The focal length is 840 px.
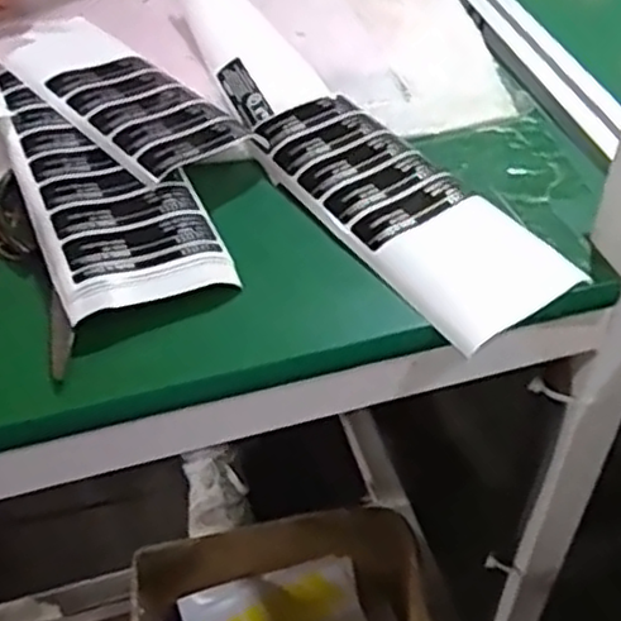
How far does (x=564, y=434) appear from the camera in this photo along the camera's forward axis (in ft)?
1.919

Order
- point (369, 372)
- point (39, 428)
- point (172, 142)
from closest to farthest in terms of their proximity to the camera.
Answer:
point (39, 428) → point (369, 372) → point (172, 142)

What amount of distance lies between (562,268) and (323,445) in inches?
32.42

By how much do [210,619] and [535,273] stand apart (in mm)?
790

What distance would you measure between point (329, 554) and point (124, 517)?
0.359m

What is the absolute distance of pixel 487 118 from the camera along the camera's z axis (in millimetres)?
583

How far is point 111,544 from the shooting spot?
1290 mm

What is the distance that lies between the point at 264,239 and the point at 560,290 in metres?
0.171

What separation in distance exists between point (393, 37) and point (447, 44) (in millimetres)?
43

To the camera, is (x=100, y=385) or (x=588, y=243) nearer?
(x=100, y=385)

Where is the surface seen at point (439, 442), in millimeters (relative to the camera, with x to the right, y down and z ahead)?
(209, 213, 1375)

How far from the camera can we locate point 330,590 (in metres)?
1.095

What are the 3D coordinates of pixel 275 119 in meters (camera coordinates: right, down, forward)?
(-0.024, -0.127, 0.556)

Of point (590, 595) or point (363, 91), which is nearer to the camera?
point (363, 91)

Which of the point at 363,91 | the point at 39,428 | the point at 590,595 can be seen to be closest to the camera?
the point at 39,428

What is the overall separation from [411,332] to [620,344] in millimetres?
155

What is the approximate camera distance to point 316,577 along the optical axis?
1.091 m

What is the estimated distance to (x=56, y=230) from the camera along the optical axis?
1.553 ft

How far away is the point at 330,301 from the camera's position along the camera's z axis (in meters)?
0.464

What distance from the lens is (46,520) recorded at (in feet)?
4.052

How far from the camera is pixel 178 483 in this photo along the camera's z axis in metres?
1.294

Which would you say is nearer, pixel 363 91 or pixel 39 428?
pixel 39 428

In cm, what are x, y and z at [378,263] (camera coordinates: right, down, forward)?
(3.9, -2.7, 47.6)
